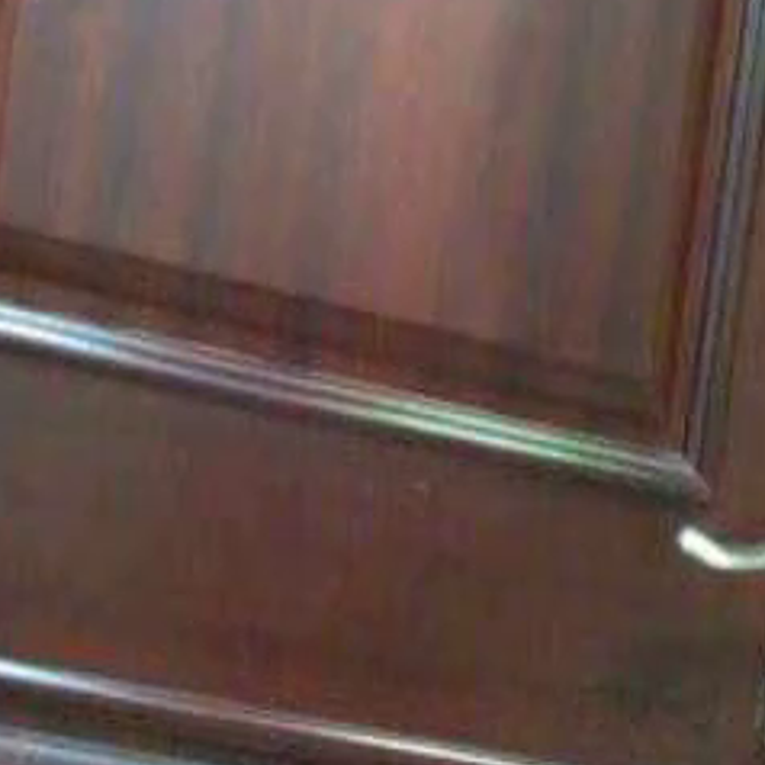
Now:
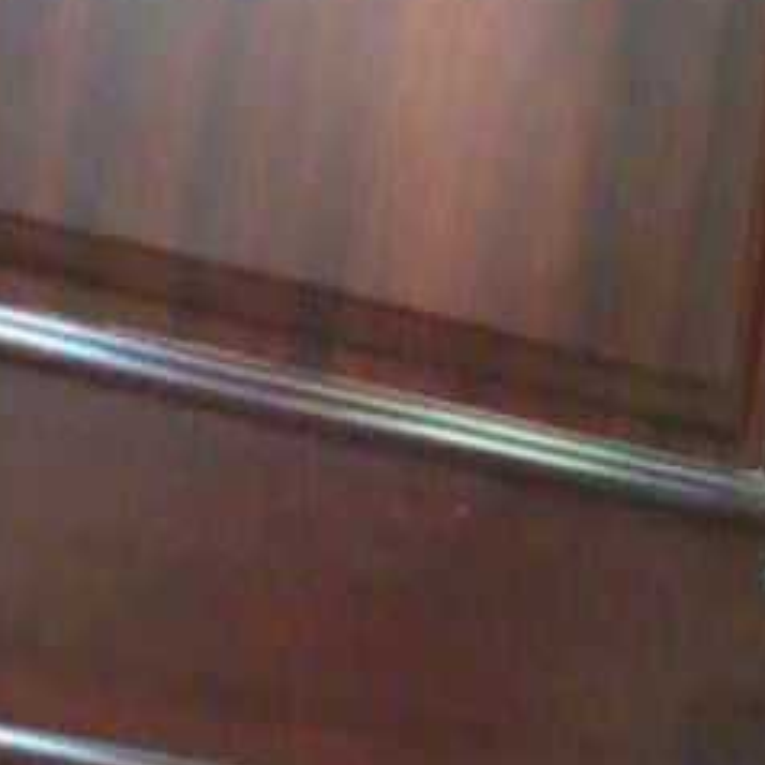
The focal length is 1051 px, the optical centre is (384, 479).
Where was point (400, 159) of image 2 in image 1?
[372, 188]
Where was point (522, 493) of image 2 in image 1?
[475, 471]
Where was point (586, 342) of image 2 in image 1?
[530, 343]
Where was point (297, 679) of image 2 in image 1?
[285, 628]
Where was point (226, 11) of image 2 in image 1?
[226, 62]
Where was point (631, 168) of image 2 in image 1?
[569, 196]
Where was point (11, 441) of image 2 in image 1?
[43, 426]
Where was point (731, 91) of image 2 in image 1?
[654, 131]
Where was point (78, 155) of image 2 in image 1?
[100, 184]
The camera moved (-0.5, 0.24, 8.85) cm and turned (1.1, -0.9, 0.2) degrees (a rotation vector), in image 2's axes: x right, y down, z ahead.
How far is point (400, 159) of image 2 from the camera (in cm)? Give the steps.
Same point in image 1: (372, 188)
Lens distortion: small, but non-square pixels can throw off triangulation
Depth ≈ 47.5 cm
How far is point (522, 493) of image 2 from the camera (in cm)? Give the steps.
Same point in image 1: (475, 471)
Lens distortion: small
Without the rotation = (475, 471) rotated by (-1.1, 0.9, -0.2) degrees = (492, 491)
Disparity in x = 492 - 522 = -30 px
Pixels from centre = 492 - 384 = 108 px
Depth = (focal length · move right - pixels from centre · move ahead) / disparity = (1051 · (-0.5) - 108 · 8.85) / (-30) = (-525.5 - 955.8) / (-30) = -1481.3 / (-30) = 49.4 cm
